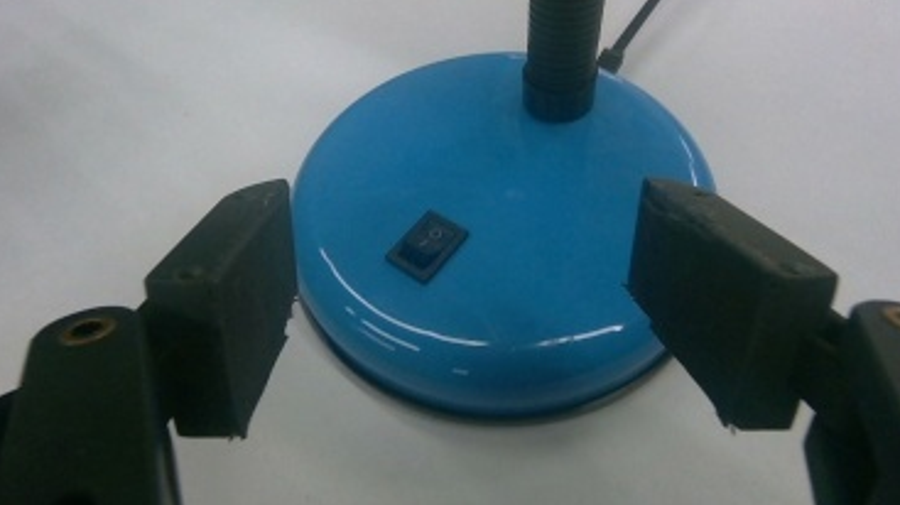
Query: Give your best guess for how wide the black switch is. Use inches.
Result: roughly 0.8 in
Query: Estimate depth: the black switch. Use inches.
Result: roughly 6.2 in
